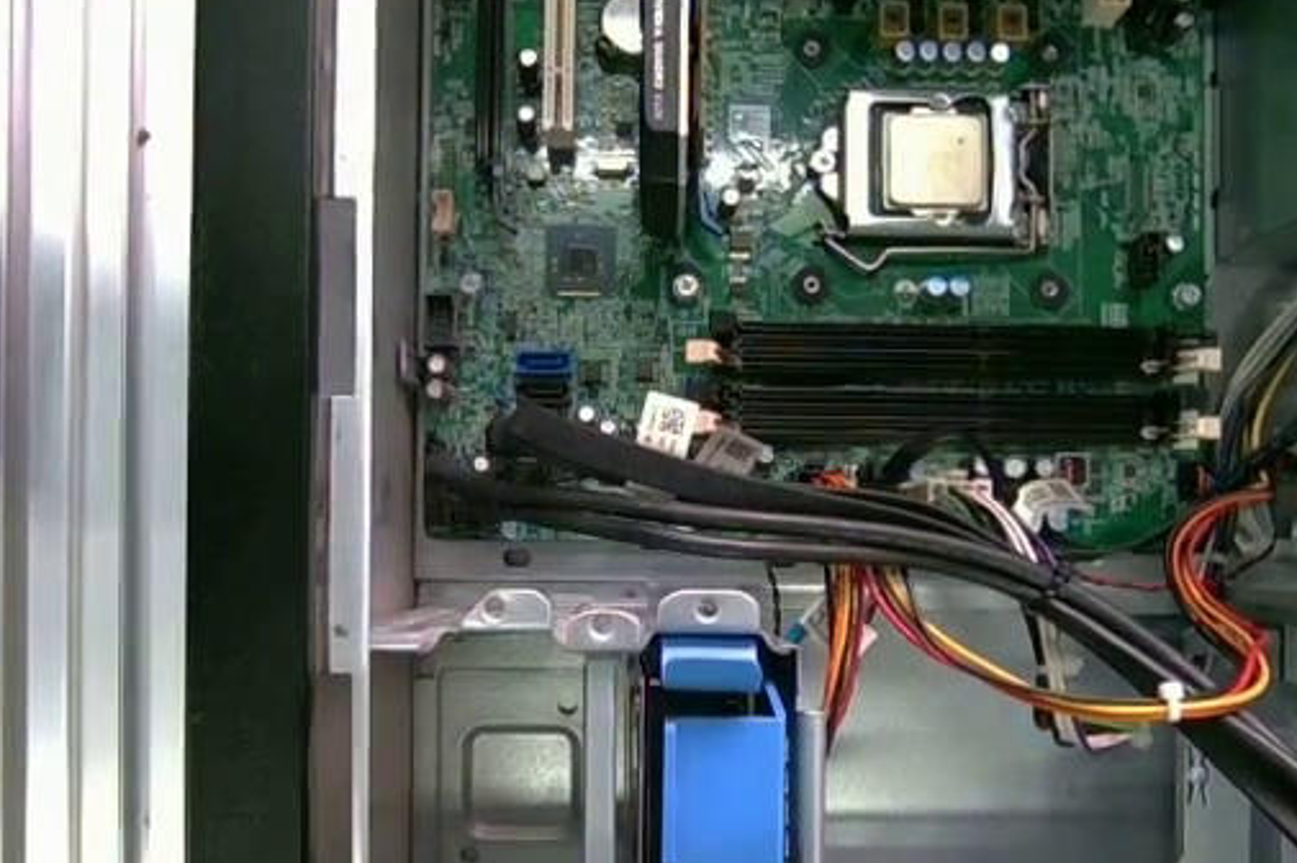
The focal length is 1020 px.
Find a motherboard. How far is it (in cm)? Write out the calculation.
Pixel: (797, 201)
Edge pixels: (425, 236), (1205, 236)
Span in the image = 1205 - 425 = 780 px
Actual span ≈ 24.8 cm
Depth = focal length × actual span / span in the image = 1020 × 24.8 / 780 = 32.4 cm
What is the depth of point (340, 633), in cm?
16.3
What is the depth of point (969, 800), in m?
0.334
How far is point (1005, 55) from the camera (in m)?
0.315
